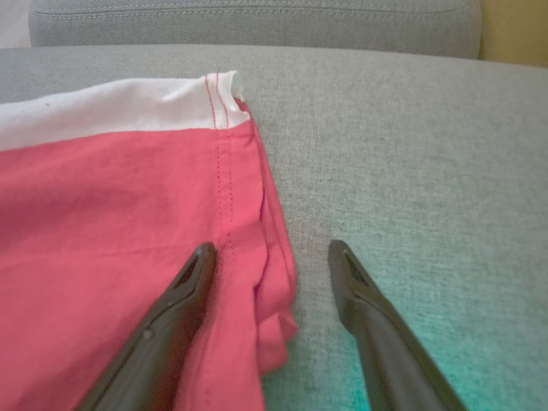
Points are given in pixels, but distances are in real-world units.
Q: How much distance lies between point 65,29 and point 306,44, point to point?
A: About 284 millimetres, straight-line.
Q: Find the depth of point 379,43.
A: Roughly 300 millimetres from the viewpoint.
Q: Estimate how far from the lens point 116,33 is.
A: Somewhere near 326 millimetres.
